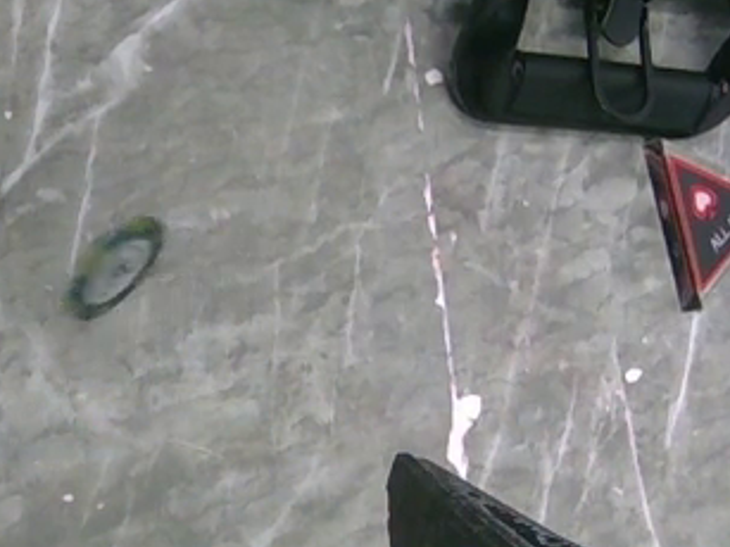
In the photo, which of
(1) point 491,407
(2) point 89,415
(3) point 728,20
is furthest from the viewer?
(3) point 728,20

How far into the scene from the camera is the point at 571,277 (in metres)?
0.43

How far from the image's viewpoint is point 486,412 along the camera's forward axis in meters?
0.40

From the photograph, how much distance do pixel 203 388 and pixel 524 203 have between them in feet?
0.50

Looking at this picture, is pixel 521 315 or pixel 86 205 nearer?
pixel 86 205

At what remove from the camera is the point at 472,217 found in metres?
0.41

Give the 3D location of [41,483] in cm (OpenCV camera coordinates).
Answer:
(-10.2, 6.7, 31.1)

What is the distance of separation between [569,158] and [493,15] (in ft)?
0.25

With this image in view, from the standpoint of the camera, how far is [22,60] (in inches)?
12.88

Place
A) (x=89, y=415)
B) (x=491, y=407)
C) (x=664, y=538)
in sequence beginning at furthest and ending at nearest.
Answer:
(x=664, y=538), (x=491, y=407), (x=89, y=415)

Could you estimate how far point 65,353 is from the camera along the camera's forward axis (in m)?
0.32

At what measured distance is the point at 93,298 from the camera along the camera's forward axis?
32.8cm

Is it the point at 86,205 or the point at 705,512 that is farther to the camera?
the point at 705,512

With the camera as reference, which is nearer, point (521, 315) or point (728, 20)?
point (521, 315)

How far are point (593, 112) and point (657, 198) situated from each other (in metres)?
0.06

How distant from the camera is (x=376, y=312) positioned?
1.253ft

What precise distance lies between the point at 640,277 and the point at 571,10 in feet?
0.35

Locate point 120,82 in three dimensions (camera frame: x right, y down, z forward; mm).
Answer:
(-83, -65, 344)

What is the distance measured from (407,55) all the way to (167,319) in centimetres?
14.0

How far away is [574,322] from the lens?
426 millimetres

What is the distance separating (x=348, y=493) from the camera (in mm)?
367

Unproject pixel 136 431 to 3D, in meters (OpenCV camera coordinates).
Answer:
(-0.075, 0.052, 0.330)

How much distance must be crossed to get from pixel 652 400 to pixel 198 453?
19.5cm
